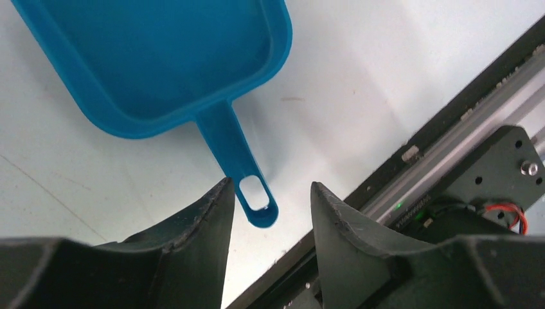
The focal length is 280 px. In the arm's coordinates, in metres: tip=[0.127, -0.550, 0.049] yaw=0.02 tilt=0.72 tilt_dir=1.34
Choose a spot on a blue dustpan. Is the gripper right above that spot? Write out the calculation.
Blue dustpan: at (155, 59)
Where the gripper would land: (263, 177)
Gap right in the picture ≈ -0.059 m
Gap up in the picture ≈ 0.070 m
Picture right, in the arm's axes = (cos(yaw), sin(yaw)) = (cos(0.02), sin(0.02)) = (1.000, 0.020)
Picture up, in the arm's axes = (-sin(yaw), cos(yaw)) = (-0.020, 1.000)
Move = gap right × picture right + gap up × picture up = -0.059 × (1.000, 0.020) + 0.070 × (-0.020, 1.000) = (-0.060, 0.069) m
Target = tip + move = (0.127, -0.550) + (-0.060, 0.069) = (0.067, -0.481) m
Length of the move = √((-0.060)² + 0.069²) = 0.091 m
Lined up (within 0.02 m)? 0.091 ≥ 0.02, so no
